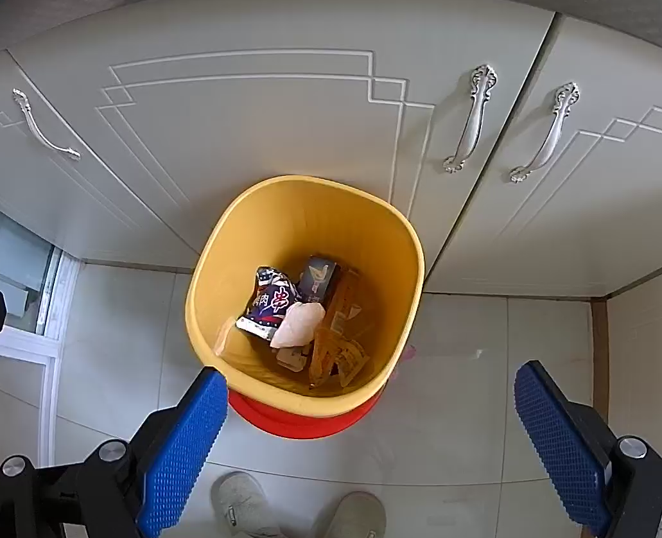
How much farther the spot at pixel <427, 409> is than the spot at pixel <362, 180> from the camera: 15 inches.
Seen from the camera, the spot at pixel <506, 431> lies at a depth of 29 inches.
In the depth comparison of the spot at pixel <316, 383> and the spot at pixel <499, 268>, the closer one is the spot at pixel <316, 383>.
